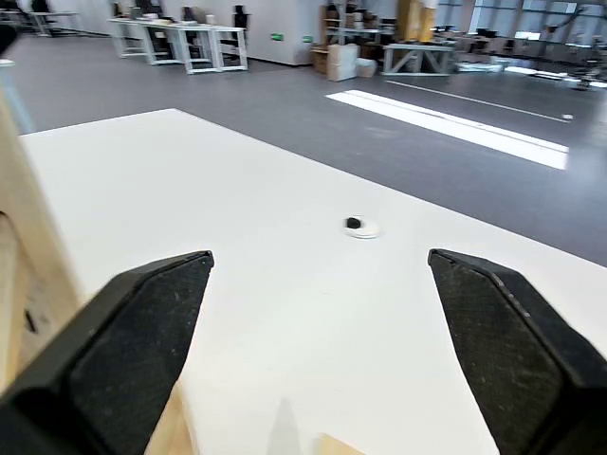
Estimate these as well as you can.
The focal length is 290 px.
How far off is the spot at x=274, y=277 from whoever took this picture? Write numbers in words. thirteen inches
How far into the scene is the spot at x=167, y=293, counting from the camera? Write numbers in words. three inches
If I'm looking through this camera, how far away is the spot at x=156, y=403? Write numbers in words. three inches
Estimate depth: the spot at x=455, y=233. Write numbers in words. sixteen inches
Quick one: depth of the spot at x=210, y=170? Write numbers in words. twenty-one inches
Not the pixel distance, the real one: how far is the spot at x=404, y=339 from the spot at x=167, y=293? Write numbers in words. nine inches
How far away does the spot at x=193, y=212 sit from the point where this was shot? Write numbers in words. seventeen inches
